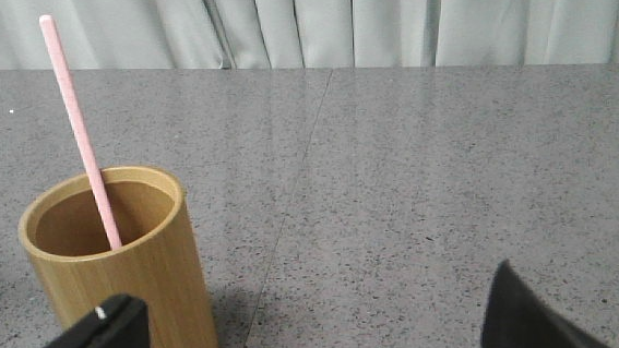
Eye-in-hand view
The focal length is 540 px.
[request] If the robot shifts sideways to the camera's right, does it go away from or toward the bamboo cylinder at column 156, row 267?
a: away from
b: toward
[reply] a
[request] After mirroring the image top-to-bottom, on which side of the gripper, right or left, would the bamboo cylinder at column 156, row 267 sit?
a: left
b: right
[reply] a
